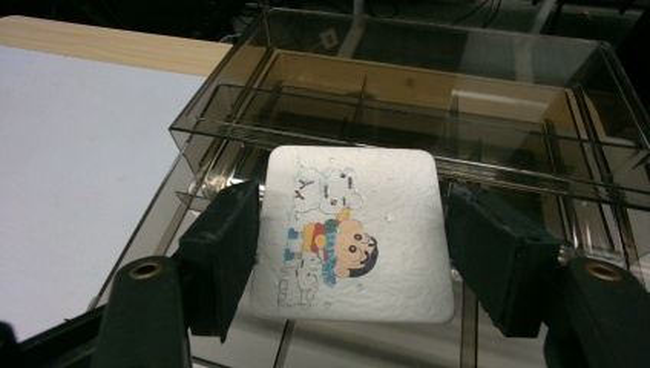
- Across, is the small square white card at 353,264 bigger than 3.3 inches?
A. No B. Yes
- A
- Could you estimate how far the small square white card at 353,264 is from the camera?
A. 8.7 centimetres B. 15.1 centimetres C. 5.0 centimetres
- A
